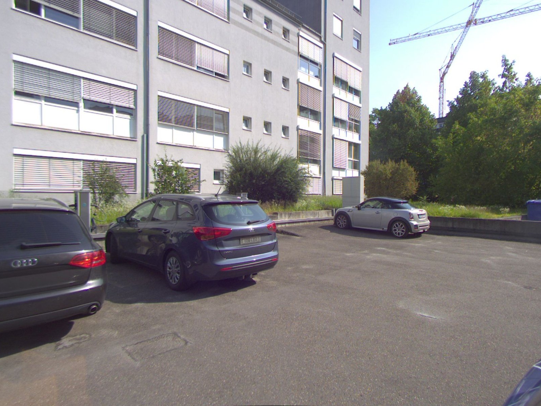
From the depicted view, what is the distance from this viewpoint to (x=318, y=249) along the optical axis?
914 cm

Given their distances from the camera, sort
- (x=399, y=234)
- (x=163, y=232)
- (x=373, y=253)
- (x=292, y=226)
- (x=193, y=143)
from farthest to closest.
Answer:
1. (x=193, y=143)
2. (x=292, y=226)
3. (x=399, y=234)
4. (x=373, y=253)
5. (x=163, y=232)

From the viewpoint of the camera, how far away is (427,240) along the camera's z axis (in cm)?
1079

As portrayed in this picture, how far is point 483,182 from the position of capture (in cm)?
1988

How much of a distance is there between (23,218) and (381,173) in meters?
22.4

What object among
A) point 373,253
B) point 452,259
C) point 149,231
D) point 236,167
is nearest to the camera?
point 149,231

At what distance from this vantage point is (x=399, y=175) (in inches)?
927

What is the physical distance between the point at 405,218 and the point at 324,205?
207 inches

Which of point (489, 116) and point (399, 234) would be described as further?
point (489, 116)

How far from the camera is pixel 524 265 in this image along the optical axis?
23.6 feet

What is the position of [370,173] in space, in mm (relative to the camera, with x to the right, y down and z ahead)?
(7413, -2090, 24760)

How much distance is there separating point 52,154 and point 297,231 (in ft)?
30.7

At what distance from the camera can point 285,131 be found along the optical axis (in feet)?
72.2

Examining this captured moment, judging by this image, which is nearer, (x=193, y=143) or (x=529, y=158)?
(x=193, y=143)

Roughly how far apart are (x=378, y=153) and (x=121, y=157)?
97.3 ft

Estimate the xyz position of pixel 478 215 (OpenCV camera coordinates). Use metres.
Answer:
(7.88, 0.46, 12.65)

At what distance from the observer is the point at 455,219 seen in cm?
1275

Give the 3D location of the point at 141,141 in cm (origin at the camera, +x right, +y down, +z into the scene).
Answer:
(-564, -258, 1470)

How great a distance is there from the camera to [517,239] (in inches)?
423

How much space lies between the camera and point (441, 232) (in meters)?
12.6

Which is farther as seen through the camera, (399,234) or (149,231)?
(399,234)

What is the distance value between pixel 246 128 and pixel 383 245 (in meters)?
11.8

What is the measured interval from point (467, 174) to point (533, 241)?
397 inches
